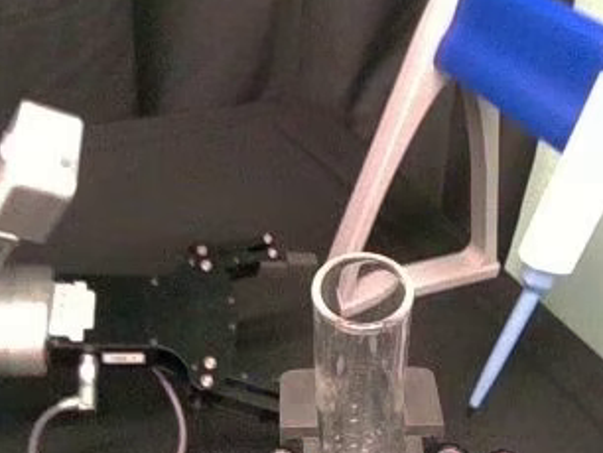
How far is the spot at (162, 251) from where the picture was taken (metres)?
0.652
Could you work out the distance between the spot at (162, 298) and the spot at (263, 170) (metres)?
0.358
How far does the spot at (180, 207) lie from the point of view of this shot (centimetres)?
70.4
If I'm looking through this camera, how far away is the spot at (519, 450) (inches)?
20.4
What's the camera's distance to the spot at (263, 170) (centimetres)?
76.5
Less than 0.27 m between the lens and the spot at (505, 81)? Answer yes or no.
no
